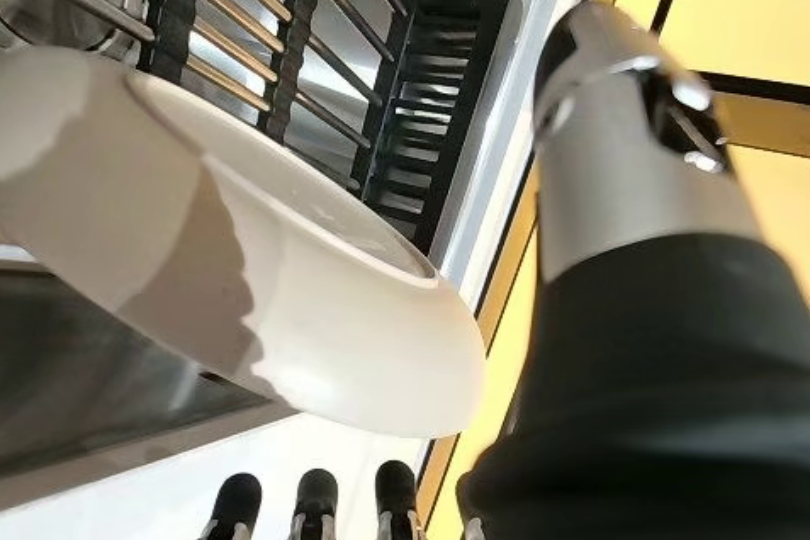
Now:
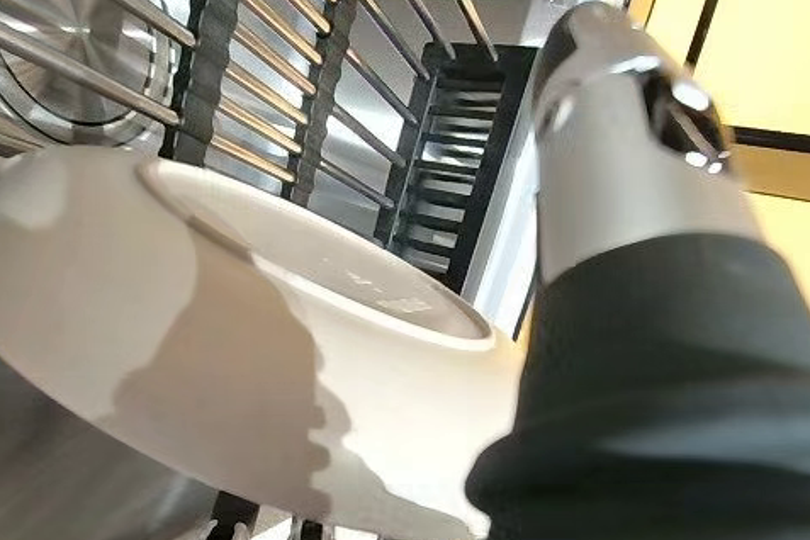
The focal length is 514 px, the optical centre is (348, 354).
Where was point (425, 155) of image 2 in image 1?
[402, 95]
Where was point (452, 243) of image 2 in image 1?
[426, 186]
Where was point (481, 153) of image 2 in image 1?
[456, 94]
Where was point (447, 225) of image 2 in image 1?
[422, 166]
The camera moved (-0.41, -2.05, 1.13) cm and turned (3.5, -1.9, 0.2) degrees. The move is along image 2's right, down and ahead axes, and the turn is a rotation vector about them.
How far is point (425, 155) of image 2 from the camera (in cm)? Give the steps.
Match in image 1: (402, 95)
Lens distortion: small
Corrected for the turn = (402, 95) rotated by (-3.5, 1.9, -0.2) degrees = (417, 132)
Parallax in y = 132 - 155 = -23 px
Pixels from centre = 132 - 354 = -222 px
Depth = (focal length × move down - pixels from centre × move ahead) / parallax = (514 × (-2.05) - (-222) × 1.13) / (-23) = (-1053.7 - (-250.86)) / (-23) = -802.84 / (-23) = 34.9 cm
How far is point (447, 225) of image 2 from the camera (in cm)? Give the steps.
Match in image 1: (422, 166)
Lens distortion: small
Corrected for the turn = (422, 166) rotated by (-3.5, 1.9, -0.2) degrees = (437, 200)
Parallax in y = 200 - 225 = -25 px
Pixels from centre = 200 - 354 = -154 px
Depth = (focal length × move down - pixels from centre × move ahead) / parallax = (514 × (-2.05) - (-154) × 1.13) / (-25) = (-1053.7 - (-174.02)) / (-25) = -879.68 / (-25) = 35.2 cm
